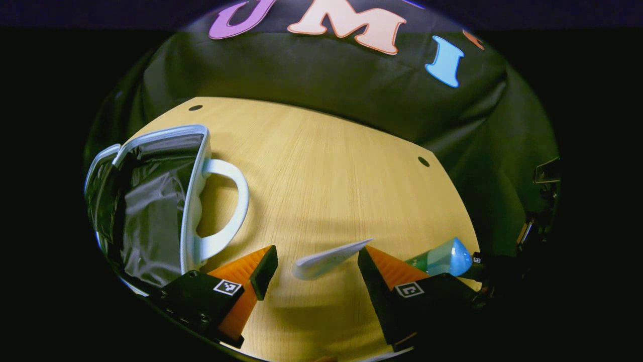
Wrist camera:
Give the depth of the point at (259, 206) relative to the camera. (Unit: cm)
22.4

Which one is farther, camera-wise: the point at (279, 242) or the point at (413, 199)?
point at (413, 199)

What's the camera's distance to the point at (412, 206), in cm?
30.9

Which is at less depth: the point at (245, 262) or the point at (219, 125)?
point at (245, 262)

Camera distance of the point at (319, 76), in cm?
40.8

